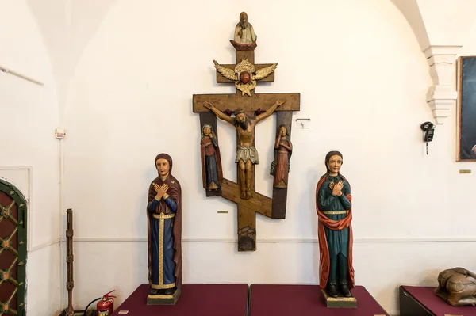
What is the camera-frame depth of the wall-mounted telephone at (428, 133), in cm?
246.5
